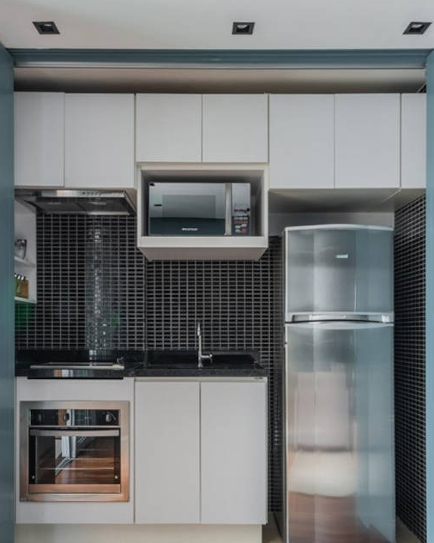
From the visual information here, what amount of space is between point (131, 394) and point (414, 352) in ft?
5.20

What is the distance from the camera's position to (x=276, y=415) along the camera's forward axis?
4135mm

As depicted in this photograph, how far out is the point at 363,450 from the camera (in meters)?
3.41

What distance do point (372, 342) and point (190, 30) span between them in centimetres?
177

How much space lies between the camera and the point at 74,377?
3.52 meters

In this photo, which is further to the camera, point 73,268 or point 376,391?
point 73,268

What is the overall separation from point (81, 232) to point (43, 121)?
0.82 meters

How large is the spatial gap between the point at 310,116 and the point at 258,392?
4.90 feet

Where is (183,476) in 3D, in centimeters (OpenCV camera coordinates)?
(-17, 108, 348)

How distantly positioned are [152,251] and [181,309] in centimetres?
55

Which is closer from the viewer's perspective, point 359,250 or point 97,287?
point 359,250

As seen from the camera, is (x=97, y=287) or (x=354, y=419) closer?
(x=354, y=419)

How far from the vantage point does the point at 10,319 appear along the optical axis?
3.47 metres

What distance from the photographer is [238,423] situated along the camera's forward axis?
11.5 feet

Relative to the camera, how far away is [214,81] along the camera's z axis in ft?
12.2

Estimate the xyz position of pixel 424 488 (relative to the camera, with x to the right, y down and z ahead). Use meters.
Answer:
(1.12, 1.17, 3.51)

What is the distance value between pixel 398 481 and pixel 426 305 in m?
1.32

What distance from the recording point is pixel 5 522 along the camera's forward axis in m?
3.30

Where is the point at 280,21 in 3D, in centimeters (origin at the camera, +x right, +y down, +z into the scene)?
(29, -113, 312)

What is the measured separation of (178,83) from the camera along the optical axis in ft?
12.3

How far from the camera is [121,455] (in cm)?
352
